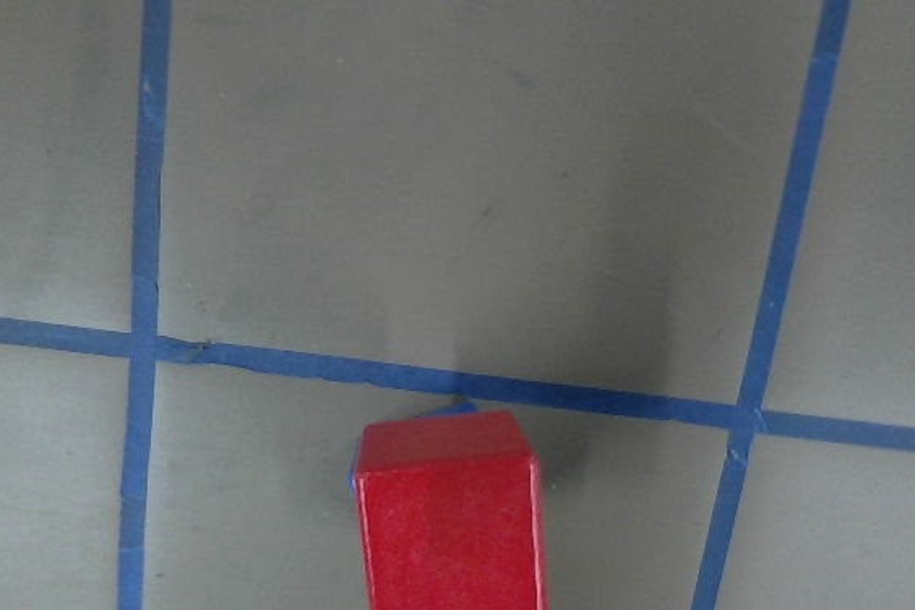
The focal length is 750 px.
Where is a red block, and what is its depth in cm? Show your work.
Pixel: (448, 485)
Edge pixels: (363, 528), (540, 513)
Size in pixels = √((540 - 363)² + (528 - 513)²) = 178 px
Real size ≈ 4.9 cm
Distance = focal length × real size / size in pixels = 750 × 4.9 / 178 = 20.6 cm
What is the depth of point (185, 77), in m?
0.268
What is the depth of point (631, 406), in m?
0.296
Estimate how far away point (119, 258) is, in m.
0.282
